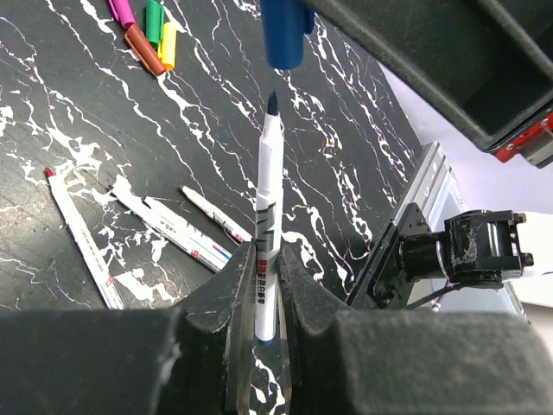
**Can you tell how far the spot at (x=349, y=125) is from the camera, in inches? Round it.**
19 in

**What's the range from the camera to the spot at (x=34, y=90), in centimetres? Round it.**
22 cm

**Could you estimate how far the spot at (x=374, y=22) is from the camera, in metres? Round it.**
0.08 m

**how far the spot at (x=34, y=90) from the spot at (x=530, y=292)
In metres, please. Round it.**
1.01 m

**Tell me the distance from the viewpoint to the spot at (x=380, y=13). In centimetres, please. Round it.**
8 cm

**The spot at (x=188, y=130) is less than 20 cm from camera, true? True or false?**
False

